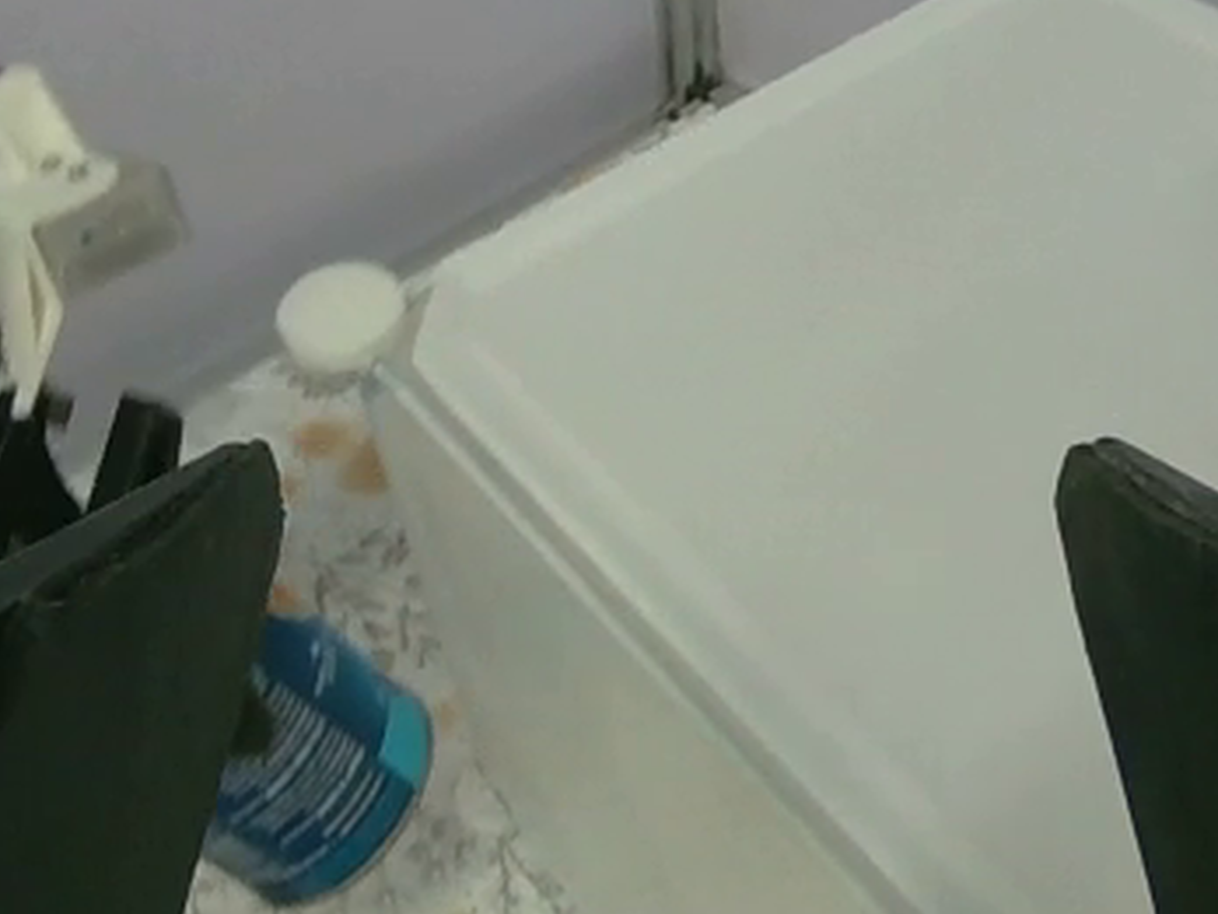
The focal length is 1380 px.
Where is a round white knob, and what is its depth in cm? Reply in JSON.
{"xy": [341, 313], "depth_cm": 38.1}
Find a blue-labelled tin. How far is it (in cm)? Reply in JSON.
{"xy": [309, 810], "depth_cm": 43.4}
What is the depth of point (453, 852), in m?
0.590
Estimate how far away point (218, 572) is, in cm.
13.0
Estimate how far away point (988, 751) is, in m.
0.296
